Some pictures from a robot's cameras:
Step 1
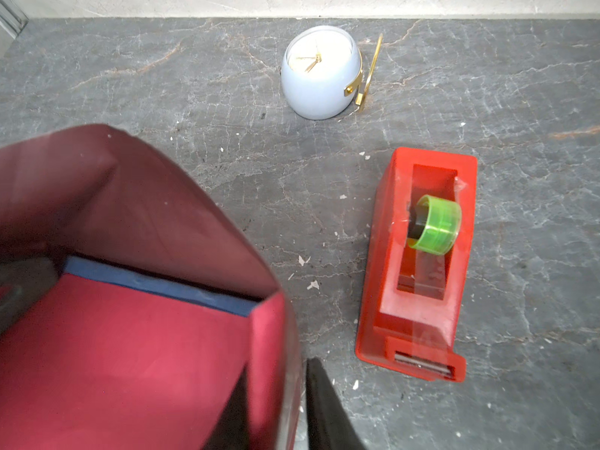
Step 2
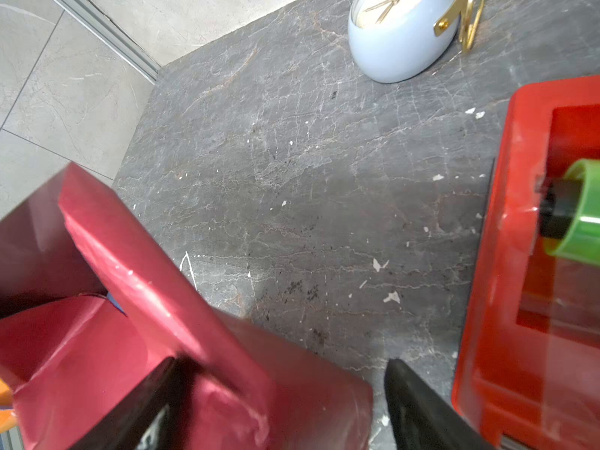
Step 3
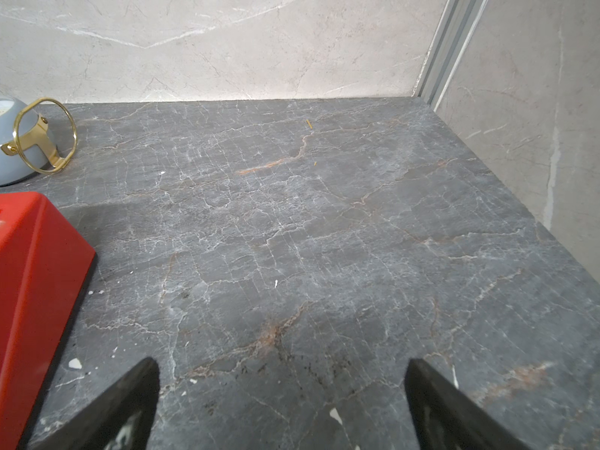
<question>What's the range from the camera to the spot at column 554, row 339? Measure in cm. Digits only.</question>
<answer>18.6</answer>
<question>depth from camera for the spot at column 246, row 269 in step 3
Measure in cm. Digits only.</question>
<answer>20.0</answer>
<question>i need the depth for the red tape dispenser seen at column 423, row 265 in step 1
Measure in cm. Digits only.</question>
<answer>17.2</answer>
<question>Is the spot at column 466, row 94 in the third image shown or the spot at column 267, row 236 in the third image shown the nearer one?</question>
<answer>spot at column 267, row 236 in the third image shown</answer>
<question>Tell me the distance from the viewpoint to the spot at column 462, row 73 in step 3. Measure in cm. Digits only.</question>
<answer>39.9</answer>
